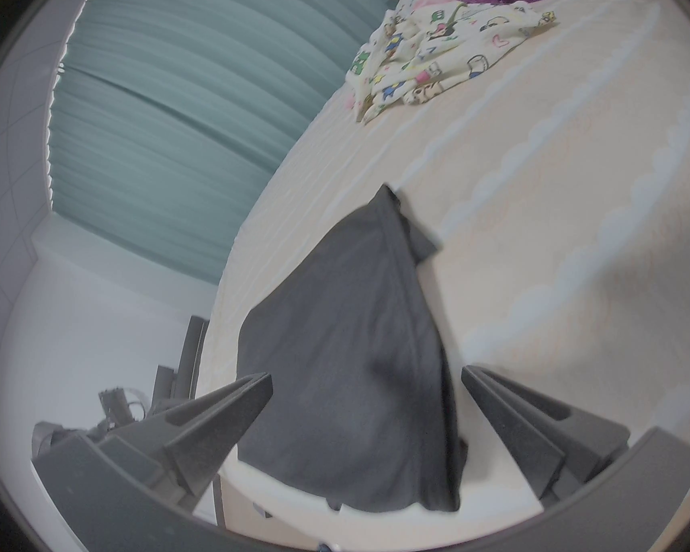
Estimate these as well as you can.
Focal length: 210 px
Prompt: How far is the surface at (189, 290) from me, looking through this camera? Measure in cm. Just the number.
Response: 215.0

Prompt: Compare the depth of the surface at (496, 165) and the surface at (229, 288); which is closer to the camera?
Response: surface at (496, 165)

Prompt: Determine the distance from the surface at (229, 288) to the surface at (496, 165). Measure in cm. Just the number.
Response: 87.3

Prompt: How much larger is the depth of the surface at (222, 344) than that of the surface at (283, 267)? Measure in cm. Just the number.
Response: 21.1

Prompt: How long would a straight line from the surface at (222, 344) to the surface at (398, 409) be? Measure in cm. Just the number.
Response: 61.1

